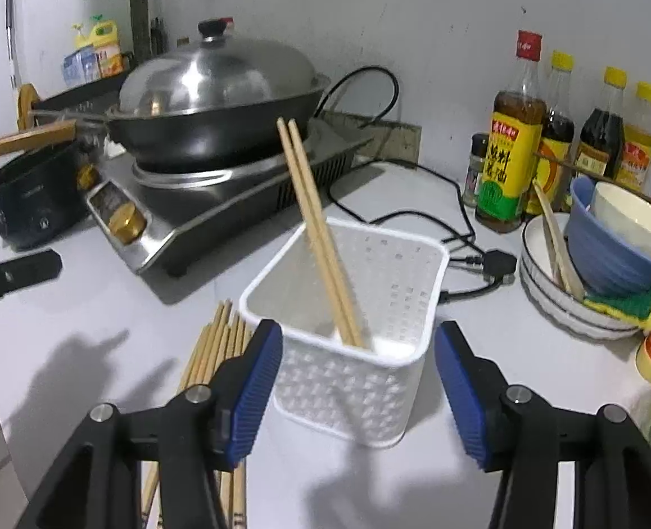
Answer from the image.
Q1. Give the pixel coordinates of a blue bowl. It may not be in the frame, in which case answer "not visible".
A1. (615, 253)

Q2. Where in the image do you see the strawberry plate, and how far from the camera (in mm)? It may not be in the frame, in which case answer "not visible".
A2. not visible

